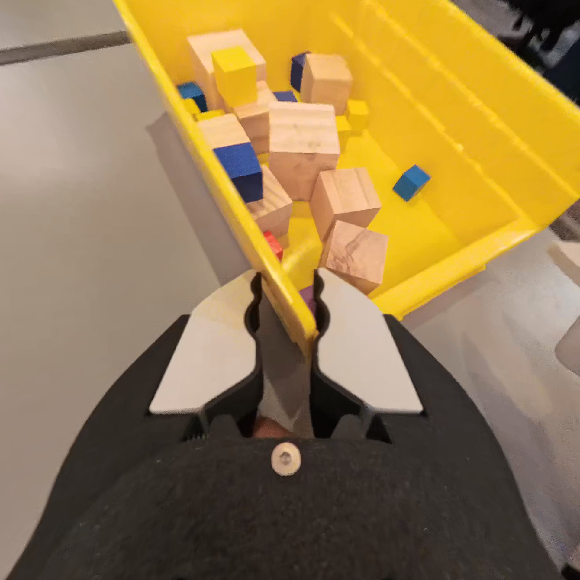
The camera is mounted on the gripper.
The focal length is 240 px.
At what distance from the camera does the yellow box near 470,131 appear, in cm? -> 19
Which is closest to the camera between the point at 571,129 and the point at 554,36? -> point at 571,129
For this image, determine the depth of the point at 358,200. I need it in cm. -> 18
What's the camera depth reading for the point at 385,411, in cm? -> 6
